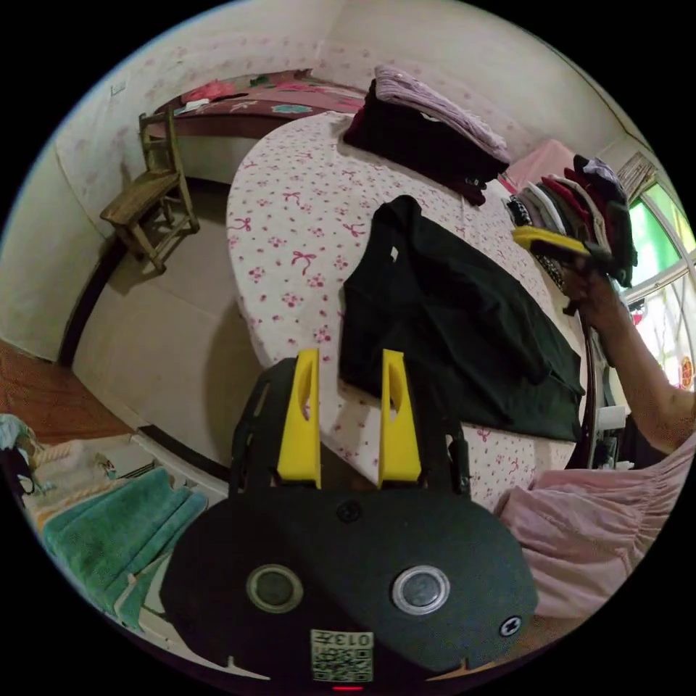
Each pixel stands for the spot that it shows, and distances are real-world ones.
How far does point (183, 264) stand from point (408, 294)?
4.494 ft

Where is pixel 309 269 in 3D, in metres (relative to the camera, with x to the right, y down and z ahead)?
(-0.045, -0.094, 0.215)

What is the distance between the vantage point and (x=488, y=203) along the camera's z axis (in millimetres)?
457

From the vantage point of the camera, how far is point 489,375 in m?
0.250

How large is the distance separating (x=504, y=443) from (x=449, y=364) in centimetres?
17.7

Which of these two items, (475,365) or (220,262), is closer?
(475,365)

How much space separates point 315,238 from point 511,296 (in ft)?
1.238

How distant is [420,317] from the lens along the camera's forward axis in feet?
0.761

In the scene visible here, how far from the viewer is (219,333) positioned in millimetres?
925

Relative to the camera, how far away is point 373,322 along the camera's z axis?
207mm

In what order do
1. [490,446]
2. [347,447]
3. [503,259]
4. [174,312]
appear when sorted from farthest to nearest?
[174,312], [503,259], [490,446], [347,447]

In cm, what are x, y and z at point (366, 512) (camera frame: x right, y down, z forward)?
(0.5, 4.3, 4.5)

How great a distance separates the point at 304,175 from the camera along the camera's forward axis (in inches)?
9.94

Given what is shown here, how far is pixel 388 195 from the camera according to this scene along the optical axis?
29.5 cm

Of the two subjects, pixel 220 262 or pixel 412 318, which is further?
pixel 220 262

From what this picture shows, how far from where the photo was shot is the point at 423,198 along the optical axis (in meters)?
0.327

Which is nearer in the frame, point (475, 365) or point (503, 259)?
point (475, 365)

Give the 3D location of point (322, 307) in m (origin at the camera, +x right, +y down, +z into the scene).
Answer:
(-0.028, -0.048, 0.209)

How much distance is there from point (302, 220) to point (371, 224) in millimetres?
98

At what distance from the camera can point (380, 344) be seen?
203 mm

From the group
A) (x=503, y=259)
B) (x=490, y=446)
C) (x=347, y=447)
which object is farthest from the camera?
(x=503, y=259)

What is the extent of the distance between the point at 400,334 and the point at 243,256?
0.642 feet

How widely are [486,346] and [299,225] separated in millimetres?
309
